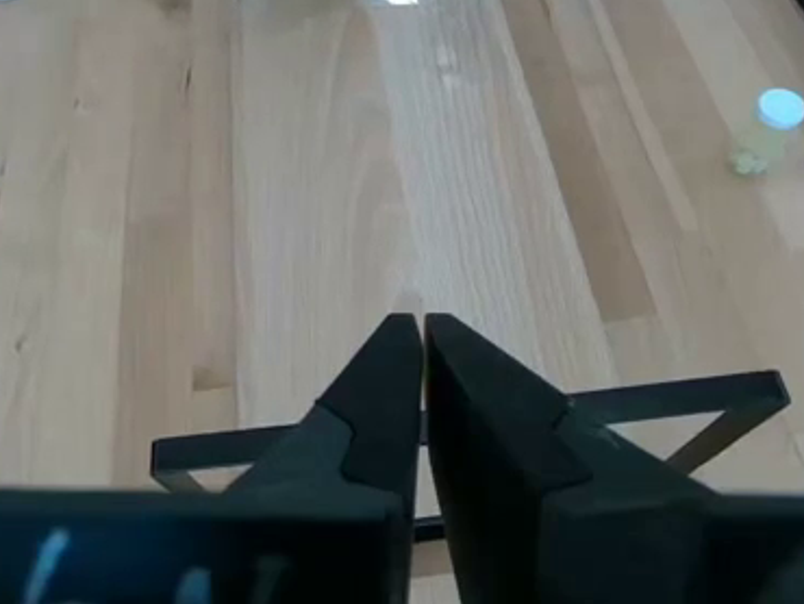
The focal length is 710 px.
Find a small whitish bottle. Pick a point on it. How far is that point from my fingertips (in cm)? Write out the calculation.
Where the fingertips would meet: at (418, 348), depth ≈ 10.9 cm
Small whitish bottle: at (763, 140), depth ≈ 44.0 cm
Ahead = object depth − fingertip depth = 44.0 − 10.9 = 33.1 cm
Right of the fingertips ≈ 25.0 cm
Down from the fingertips ≈ -7.4 cm
Distance = √(ahead² + right² + down²) = √(33.1² + 25.0² + (-7.4)²) = 42.1 cm
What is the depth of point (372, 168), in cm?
44.0
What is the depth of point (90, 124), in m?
0.536
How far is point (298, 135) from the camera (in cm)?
45.9
